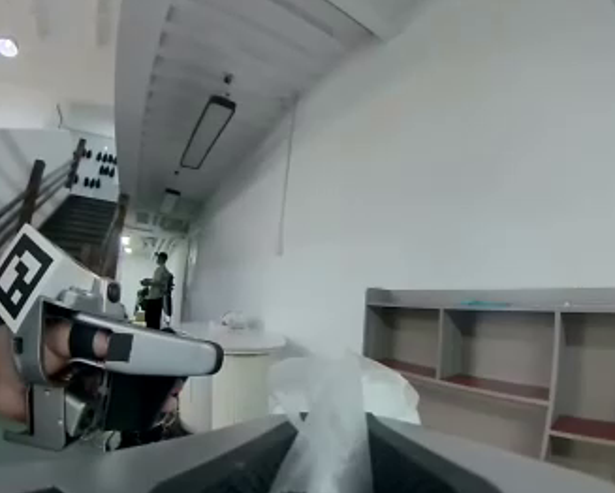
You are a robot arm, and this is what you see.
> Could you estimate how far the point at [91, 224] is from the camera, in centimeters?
485.2
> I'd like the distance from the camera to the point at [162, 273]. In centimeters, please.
558.1
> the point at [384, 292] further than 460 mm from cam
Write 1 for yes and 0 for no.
1
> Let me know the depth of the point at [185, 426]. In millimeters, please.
1721
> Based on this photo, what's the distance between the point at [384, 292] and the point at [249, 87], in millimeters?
2074
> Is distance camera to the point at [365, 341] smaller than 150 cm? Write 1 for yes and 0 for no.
1
